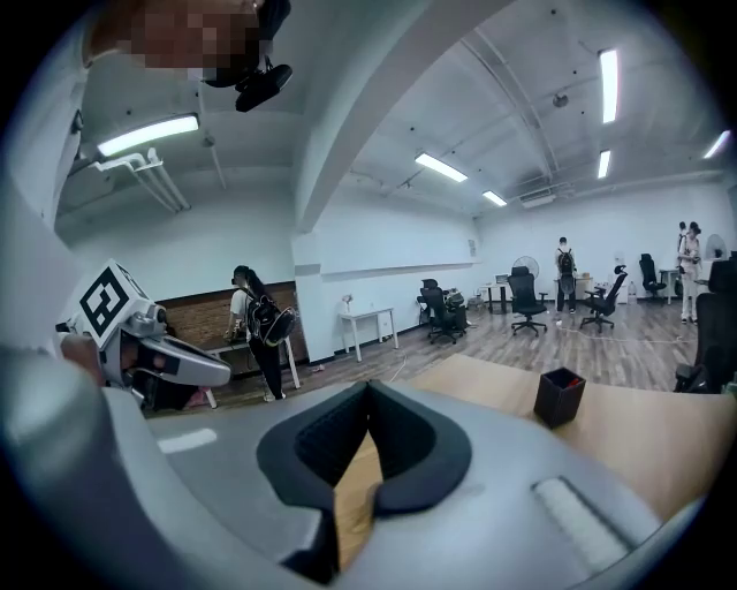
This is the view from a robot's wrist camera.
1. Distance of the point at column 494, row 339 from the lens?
252.0 centimetres
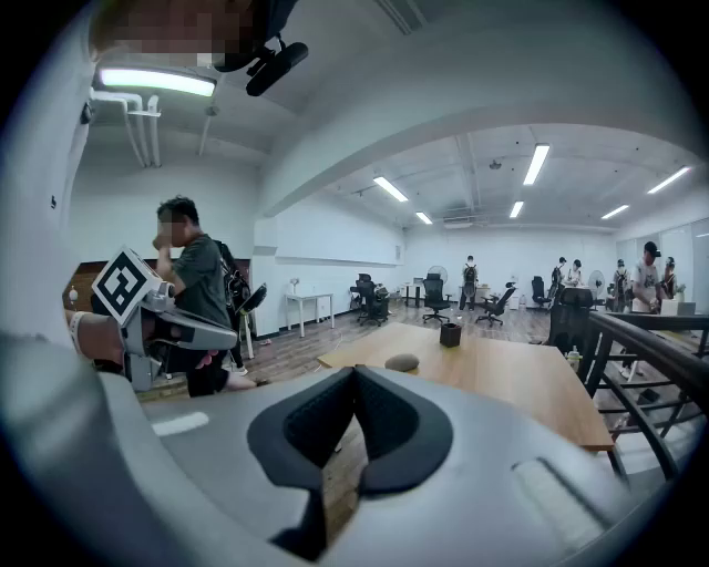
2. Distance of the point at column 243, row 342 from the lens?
248.1 centimetres
